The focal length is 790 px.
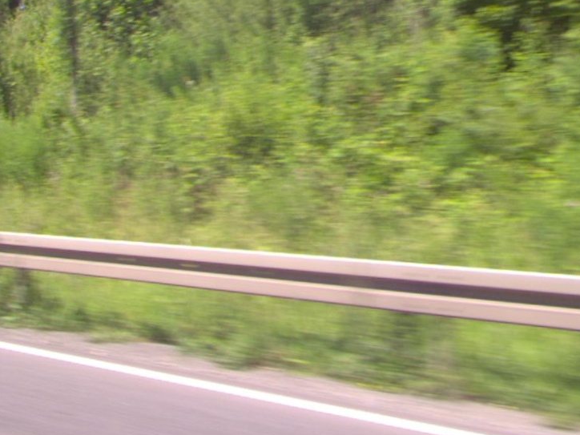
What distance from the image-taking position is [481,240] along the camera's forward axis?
7906 mm

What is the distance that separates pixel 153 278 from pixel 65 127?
32.7ft

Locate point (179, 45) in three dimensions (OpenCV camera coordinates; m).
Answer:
(-2.74, -4.07, 18.91)

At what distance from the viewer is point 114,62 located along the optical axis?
19.2 metres

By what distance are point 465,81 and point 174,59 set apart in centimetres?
940

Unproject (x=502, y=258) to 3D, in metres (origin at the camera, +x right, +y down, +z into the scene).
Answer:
(2.09, 0.37, 8.05)

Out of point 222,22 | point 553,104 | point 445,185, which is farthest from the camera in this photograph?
point 222,22

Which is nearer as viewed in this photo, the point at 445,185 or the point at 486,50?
the point at 445,185

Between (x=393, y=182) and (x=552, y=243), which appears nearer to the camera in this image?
(x=552, y=243)

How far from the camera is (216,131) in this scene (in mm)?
12157

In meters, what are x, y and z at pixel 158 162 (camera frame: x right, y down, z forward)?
(-1.99, -0.81, 11.72)

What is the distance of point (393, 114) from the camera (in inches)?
478

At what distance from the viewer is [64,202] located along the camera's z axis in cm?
1200

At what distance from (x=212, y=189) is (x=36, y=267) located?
4.83m

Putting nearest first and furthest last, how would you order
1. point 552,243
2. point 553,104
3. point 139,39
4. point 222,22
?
1. point 552,243
2. point 553,104
3. point 222,22
4. point 139,39

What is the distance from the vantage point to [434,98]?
12.2m

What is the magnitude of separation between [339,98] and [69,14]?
22.0ft

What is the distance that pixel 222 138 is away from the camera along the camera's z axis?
42.5ft

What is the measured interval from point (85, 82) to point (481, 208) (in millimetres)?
9745

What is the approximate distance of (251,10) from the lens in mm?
19551

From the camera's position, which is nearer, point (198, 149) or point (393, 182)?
point (393, 182)

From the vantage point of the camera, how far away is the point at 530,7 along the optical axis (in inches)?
553

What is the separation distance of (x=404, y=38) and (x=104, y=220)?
23.6ft
